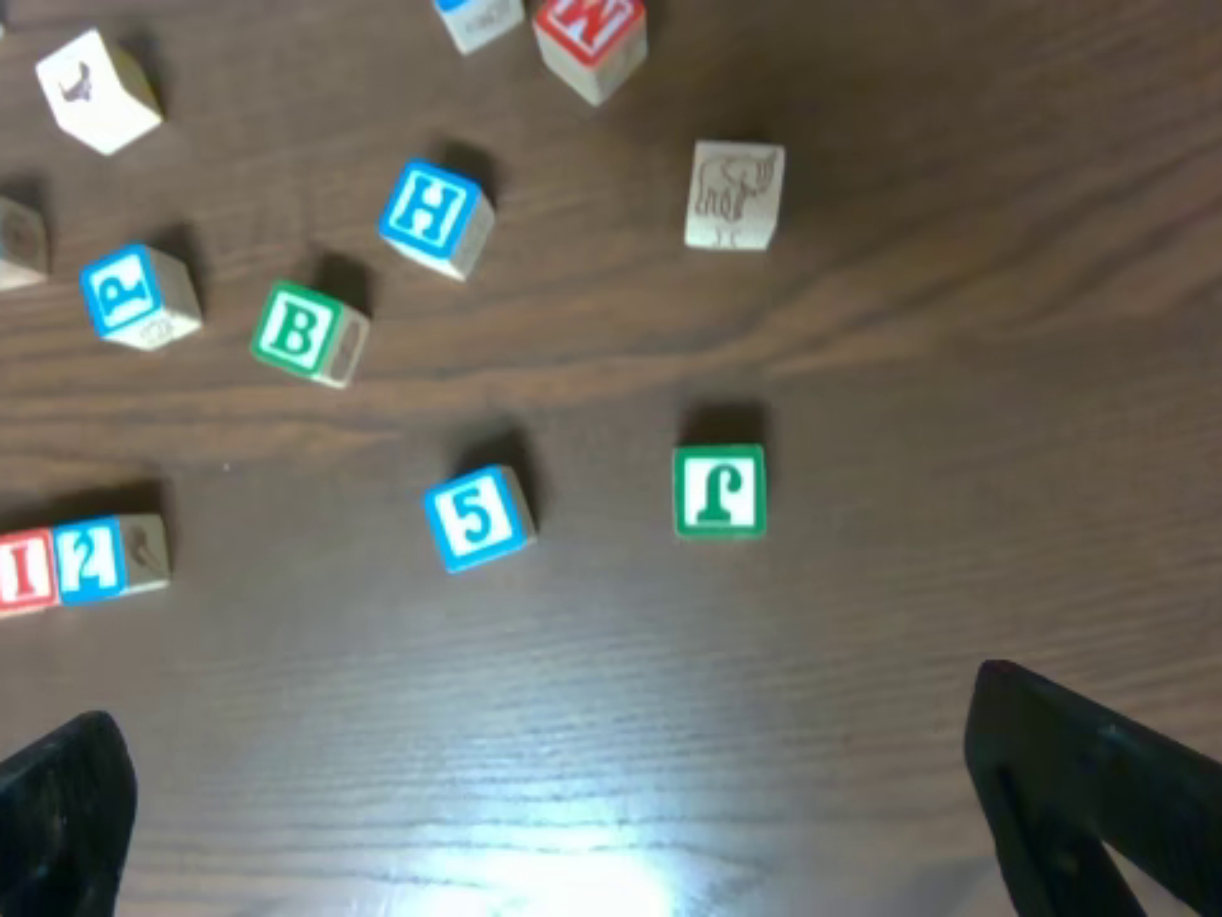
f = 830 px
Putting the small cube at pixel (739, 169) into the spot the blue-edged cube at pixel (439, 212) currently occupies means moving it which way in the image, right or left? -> left
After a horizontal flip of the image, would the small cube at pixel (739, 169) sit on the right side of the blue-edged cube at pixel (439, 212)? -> no
